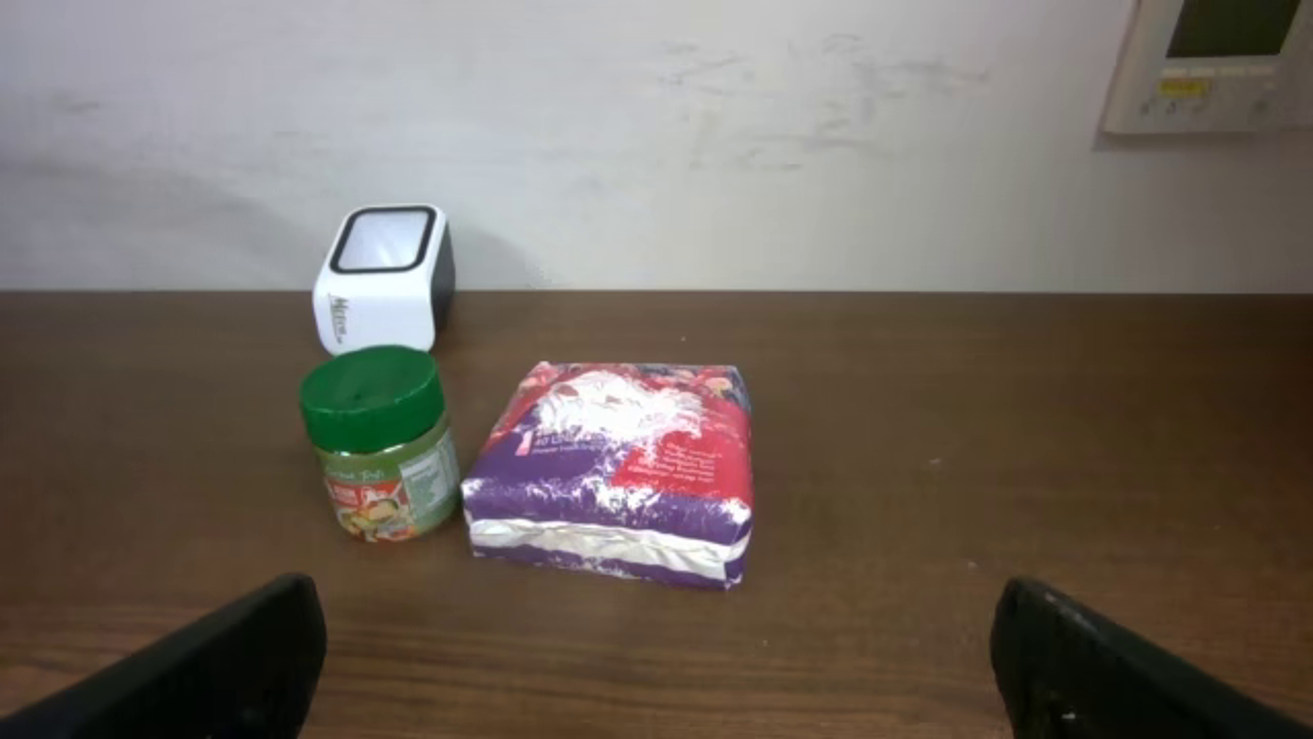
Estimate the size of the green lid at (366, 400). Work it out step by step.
Physical size ≈ 6.2 cm
Edge pixels: (305, 416), (440, 382)
Apparent size = √((440 - 305)² + (416 - 382)²) = 139 px
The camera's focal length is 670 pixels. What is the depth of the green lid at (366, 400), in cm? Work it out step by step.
Distance = focal length · physical size / apparent size = 670 · 6.2 / 139 = 29.9 cm
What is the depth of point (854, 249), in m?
0.602
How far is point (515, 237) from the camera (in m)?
0.617
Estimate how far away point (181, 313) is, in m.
0.611
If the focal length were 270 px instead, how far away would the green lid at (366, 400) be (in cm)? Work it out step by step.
Distance = focal length · physical size / apparent size = 270 · 6.2 / 139 = 12.0 cm
